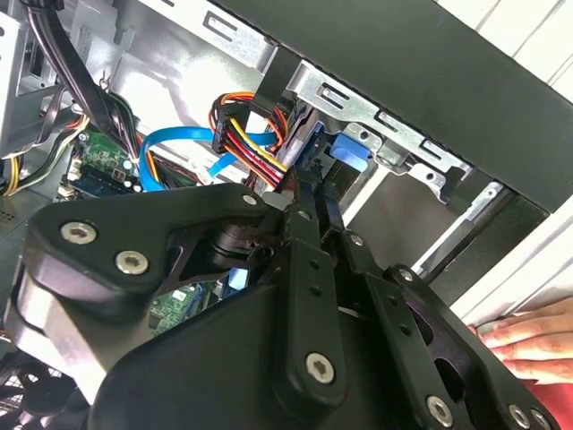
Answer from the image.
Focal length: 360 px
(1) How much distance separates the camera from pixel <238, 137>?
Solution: Roughly 6.3 inches
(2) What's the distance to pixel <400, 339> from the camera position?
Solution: Roughly 3.2 inches
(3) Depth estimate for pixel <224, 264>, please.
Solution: Roughly 4.4 inches
